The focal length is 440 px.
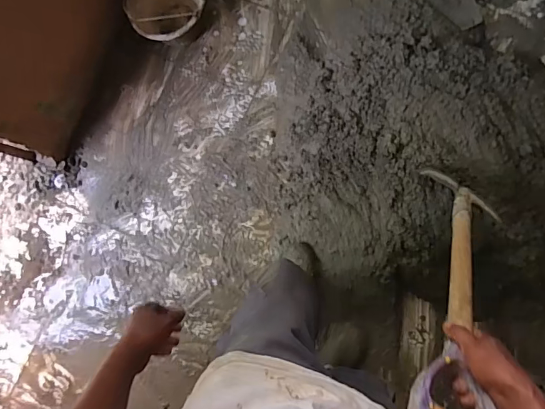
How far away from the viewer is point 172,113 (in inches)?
57.72

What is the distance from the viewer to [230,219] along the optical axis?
141.0 centimetres

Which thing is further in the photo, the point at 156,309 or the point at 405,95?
the point at 405,95

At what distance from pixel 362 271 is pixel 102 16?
108.7 centimetres

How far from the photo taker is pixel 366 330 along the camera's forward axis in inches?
51.38

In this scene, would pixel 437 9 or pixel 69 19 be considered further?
pixel 437 9

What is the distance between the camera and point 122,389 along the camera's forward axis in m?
0.563

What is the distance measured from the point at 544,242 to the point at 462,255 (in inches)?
22.65

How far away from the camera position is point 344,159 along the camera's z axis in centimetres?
131.9

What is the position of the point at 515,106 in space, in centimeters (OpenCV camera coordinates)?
(68.6, -27.6, 122.8)

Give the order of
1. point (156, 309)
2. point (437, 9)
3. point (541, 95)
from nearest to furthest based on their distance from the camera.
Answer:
point (156, 309)
point (541, 95)
point (437, 9)

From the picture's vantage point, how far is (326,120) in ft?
4.295

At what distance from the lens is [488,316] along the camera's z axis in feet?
4.164

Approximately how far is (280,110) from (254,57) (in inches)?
7.86

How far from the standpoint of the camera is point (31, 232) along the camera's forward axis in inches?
58.00

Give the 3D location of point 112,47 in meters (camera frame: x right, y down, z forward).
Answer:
(-0.506, -0.497, 1.386)

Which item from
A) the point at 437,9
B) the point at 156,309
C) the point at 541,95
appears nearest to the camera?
the point at 156,309

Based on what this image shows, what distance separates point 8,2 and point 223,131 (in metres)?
0.661

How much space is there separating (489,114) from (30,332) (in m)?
1.563

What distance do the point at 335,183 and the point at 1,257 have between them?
44.09 inches

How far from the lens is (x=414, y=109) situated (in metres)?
1.243

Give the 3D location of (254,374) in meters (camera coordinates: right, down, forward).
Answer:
(-0.023, 0.218, 0.571)

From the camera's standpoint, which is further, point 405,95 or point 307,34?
point 307,34
